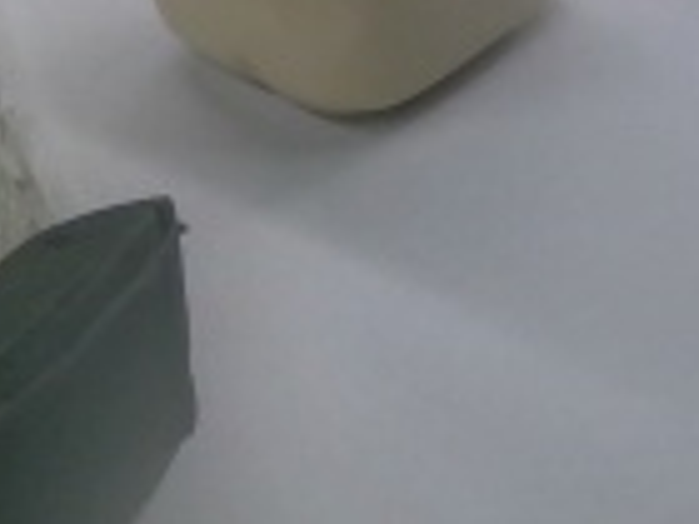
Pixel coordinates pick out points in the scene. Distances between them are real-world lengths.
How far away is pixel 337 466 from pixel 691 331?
6.5cm

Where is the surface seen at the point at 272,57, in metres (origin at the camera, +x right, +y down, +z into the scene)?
(-0.016, -0.045, 0.240)

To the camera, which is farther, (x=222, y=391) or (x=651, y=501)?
(x=222, y=391)

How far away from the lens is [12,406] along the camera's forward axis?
0.07m

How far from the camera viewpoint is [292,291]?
8.35 inches

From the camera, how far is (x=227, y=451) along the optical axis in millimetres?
188

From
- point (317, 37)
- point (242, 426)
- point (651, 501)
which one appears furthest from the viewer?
point (317, 37)

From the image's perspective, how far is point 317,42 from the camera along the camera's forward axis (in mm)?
226

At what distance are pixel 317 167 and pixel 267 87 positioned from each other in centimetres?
3.3

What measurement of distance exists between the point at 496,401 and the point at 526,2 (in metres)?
0.11

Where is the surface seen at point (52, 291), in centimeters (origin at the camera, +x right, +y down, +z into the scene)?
(-2.0, 0.2, 8.2)

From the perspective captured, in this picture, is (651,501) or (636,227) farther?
(636,227)

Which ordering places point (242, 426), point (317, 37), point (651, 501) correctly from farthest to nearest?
point (317, 37), point (242, 426), point (651, 501)

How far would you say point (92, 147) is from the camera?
255 millimetres

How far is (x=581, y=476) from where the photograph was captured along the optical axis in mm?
171

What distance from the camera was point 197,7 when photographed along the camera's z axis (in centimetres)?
24.9

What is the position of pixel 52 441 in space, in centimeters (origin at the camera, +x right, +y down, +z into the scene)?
(-1.9, 1.1, 7.7)

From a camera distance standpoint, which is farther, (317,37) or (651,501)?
(317,37)

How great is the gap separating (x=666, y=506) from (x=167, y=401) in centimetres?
9.8

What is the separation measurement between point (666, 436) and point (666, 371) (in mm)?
13

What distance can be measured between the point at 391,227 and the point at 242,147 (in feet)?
0.15

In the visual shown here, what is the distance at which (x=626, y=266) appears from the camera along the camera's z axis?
20.1 cm

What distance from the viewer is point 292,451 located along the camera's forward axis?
18.6 cm
